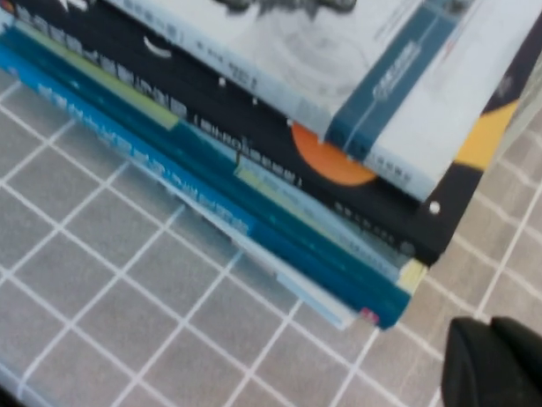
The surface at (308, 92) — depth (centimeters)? 23.7 centimeters or so.
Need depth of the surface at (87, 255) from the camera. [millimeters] 322 millimeters.
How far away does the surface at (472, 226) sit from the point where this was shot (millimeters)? Roughly 376 millimeters.
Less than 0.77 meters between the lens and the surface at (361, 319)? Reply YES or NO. YES
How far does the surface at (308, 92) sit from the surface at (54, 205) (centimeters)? Somewhere around 18.5 centimeters.
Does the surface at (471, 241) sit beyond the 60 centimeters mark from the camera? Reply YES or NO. NO
